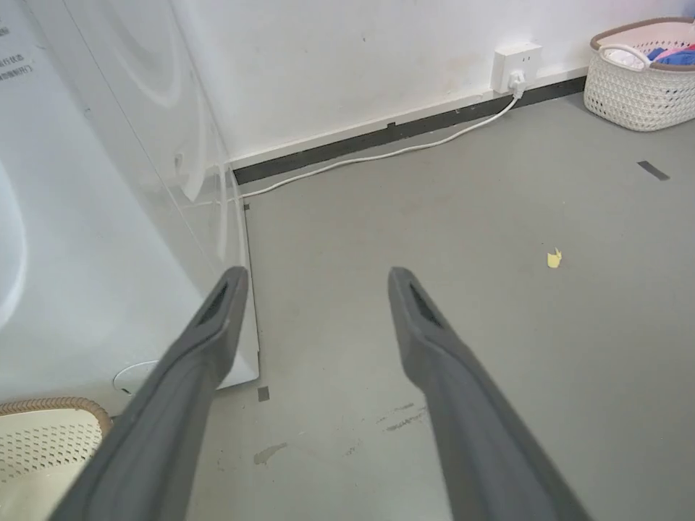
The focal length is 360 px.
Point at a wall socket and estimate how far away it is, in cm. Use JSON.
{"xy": [517, 56], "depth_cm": 77.1}
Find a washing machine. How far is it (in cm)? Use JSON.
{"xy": [47, 221], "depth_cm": 26.2}
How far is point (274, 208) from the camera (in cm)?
81.6
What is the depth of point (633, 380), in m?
0.433
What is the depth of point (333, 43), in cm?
70.8
